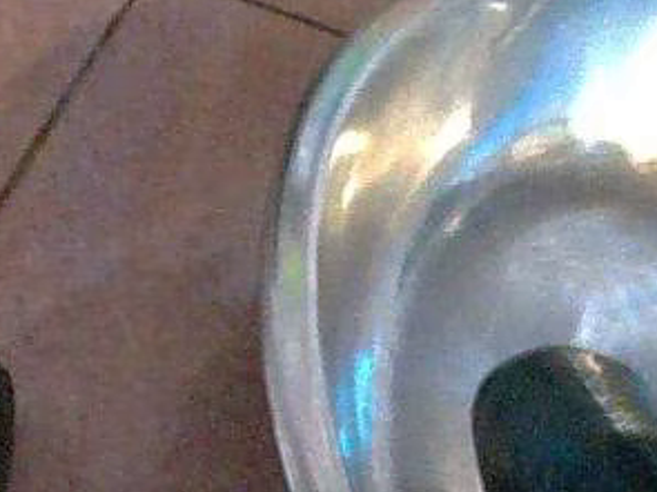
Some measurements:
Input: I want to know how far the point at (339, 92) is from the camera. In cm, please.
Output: Depth: 11.0 cm.
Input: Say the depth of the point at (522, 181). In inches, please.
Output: Approximately 6.2 in.
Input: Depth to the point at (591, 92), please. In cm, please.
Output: 16.4 cm, roughly.
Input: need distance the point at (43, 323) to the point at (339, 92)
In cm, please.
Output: Straight line: 4.9 cm.
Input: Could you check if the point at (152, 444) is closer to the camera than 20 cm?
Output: Yes.
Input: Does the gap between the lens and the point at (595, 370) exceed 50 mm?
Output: Yes.
